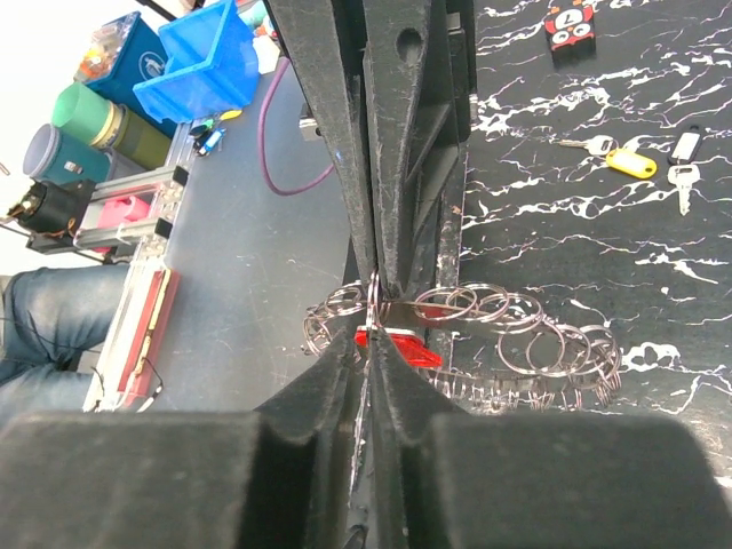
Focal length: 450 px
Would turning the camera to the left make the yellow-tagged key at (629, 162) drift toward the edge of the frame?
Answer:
Yes.
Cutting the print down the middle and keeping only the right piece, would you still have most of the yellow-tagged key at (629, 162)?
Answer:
Yes.
